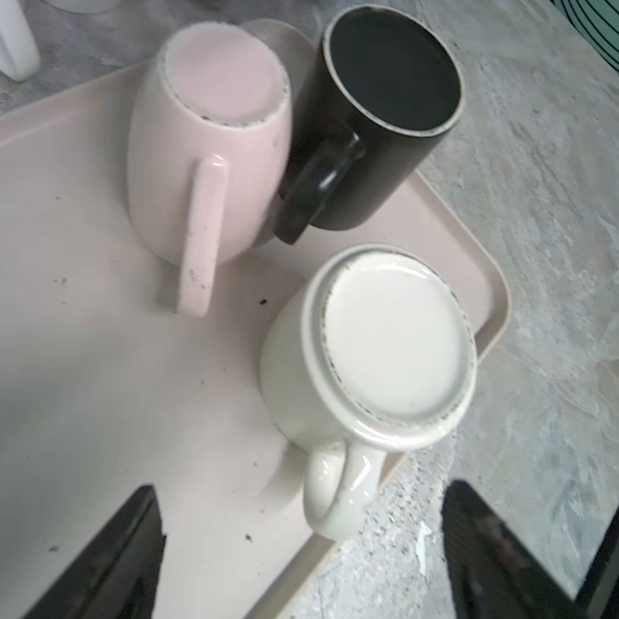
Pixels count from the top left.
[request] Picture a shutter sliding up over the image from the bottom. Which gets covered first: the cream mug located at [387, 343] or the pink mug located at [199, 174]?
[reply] The cream mug
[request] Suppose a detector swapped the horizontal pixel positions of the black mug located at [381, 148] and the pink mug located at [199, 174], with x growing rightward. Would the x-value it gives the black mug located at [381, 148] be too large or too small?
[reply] Too small
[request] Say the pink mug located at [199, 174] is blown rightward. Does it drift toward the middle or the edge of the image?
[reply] The middle
